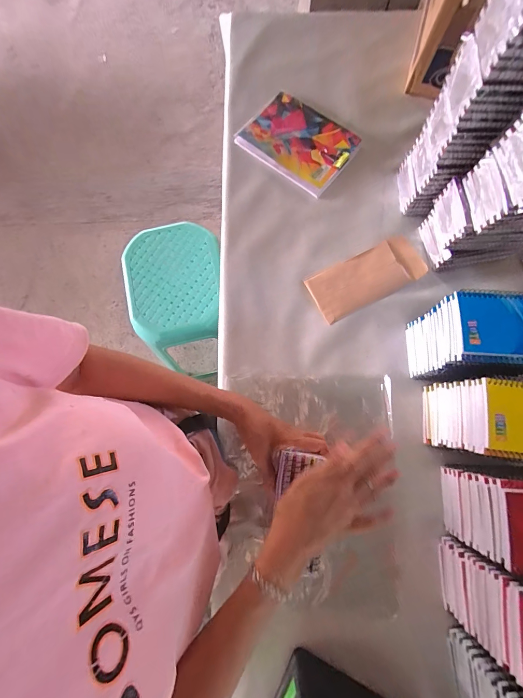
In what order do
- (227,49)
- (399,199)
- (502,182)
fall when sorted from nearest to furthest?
(502,182)
(399,199)
(227,49)

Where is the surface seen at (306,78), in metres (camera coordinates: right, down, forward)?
(0.088, -0.528, 0.591)

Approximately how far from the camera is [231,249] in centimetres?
51.3

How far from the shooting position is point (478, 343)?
37.0cm

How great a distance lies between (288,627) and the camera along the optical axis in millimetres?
440

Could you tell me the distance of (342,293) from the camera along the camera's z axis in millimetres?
514

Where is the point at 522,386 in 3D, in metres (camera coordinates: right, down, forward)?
(0.306, 0.043, 0.357)

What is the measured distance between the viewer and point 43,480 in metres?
0.179

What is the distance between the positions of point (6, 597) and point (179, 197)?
1494 mm

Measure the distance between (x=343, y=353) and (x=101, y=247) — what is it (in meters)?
1.268

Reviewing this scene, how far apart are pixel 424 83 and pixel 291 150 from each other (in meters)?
0.266

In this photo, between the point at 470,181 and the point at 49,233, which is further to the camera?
the point at 49,233

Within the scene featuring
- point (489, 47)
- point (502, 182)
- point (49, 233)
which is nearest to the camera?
point (489, 47)

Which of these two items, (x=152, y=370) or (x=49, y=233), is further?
(x=49, y=233)

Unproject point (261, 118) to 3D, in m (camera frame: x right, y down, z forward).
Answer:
(0.000, -0.433, 0.571)

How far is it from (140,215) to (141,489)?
143.5cm

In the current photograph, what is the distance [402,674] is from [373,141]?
0.835 metres

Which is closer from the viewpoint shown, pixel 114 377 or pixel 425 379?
pixel 114 377

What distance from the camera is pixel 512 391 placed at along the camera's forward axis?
14.01 inches

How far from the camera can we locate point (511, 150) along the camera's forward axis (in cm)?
35.2

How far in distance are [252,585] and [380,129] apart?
73.9 centimetres

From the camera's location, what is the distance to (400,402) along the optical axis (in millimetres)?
499

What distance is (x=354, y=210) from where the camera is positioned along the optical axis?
54.5 cm
